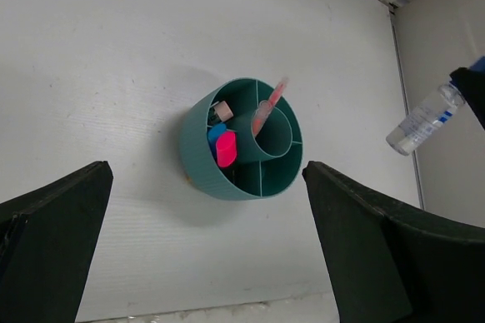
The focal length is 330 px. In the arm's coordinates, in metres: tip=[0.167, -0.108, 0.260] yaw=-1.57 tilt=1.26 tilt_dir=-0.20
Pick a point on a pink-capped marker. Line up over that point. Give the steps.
Pink-capped marker: at (227, 143)
Spot straight below the gripper: (91, 209)
Gap right in the image ≈ 0.105 m
Gap up in the image ≈ 0.062 m
Image right, in the arm's axes = (cos(yaw), sin(yaw)) = (cos(-1.57), sin(-1.57)) = (0.001, -1.000)
Image up, in the arm's axes = (-sin(yaw), cos(yaw)) = (1.000, 0.001)
Move = gap right × image right + gap up × image up = 0.105 × (0.001, -1.000) + 0.062 × (1.000, 0.001) = (0.062, -0.105) m
Target = tip + move = (0.167, -0.108) + (0.062, -0.105) = (0.229, -0.213) m
Length of the move = √(0.062² + (-0.105)²) = 0.122 m
Lined up to begin with (within 0.02 m)? 0.122 ≥ 0.02, so no
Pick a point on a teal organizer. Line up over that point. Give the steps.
Teal organizer: at (272, 177)
Spot straight below the gripper: (91, 209)
Gap right in the image ≈ 0.213 m
Gap up in the image ≈ 0.045 m
Image right, in the arm's axes = (cos(yaw), sin(yaw)) = (cos(-1.57), sin(-1.57)) = (0.001, -1.000)
Image up, in the arm's axes = (-sin(yaw), cos(yaw)) = (1.000, 0.001)
Move = gap right × image right + gap up × image up = 0.213 × (0.001, -1.000) + 0.045 × (1.000, 0.001) = (0.045, -0.213) m
Target = tip + move = (0.167, -0.108) + (0.045, -0.213) = (0.212, -0.321) m
Length of the move = √(0.045² + (-0.213)²) = 0.218 m
Lined up to begin with (within 0.02 m)? 0.218 ≥ 0.02, so no
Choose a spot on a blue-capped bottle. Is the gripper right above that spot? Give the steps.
Blue-capped bottle: at (445, 100)
Spot straight below the gripper: (91, 209)
Gap right in the image ≈ 0.291 m
Gap up in the image ≈ 0.104 m
Image right, in the arm's axes = (cos(yaw), sin(yaw)) = (cos(-1.57), sin(-1.57)) = (0.001, -1.000)
Image up, in the arm's axes = (-sin(yaw), cos(yaw)) = (1.000, 0.001)
Move = gap right × image right + gap up × image up = 0.291 × (0.001, -1.000) + 0.104 × (1.000, 0.001) = (0.104, -0.291) m
Target = tip + move = (0.167, -0.108) + (0.104, -0.291) = (0.271, -0.399) m
Length of the move = √(0.104² + (-0.291)²) = 0.309 m
Lined up (within 0.02 m)? 0.309 ≥ 0.02, so no
